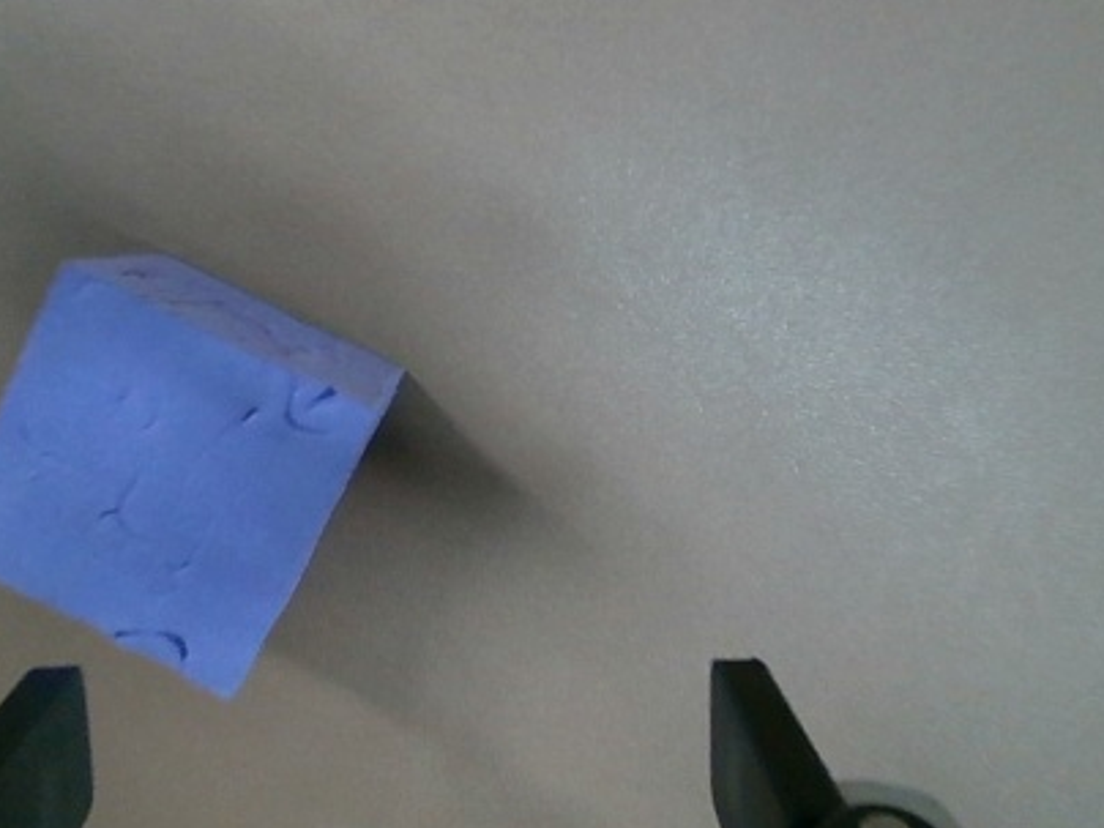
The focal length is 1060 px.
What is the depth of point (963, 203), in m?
0.237
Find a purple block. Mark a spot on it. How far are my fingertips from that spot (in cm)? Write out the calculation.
Where the fingertips would meet: pixel (402, 676), depth ≈ 16.4 cm
Purple block: pixel (181, 430), depth ≈ 18.8 cm
Ahead = object depth - fingertip depth = 18.8 - 16.4 = 2.4 cm
Right of the fingertips ≈ -4.1 cm
Down from the fingertips ≈ -3.5 cm
Total distance = √(ahead² + right² + down²) = √(2.4² + (-4.1)² + (-3.5)²) = 5.9 cm
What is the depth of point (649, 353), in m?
0.240
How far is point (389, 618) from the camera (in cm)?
24.6
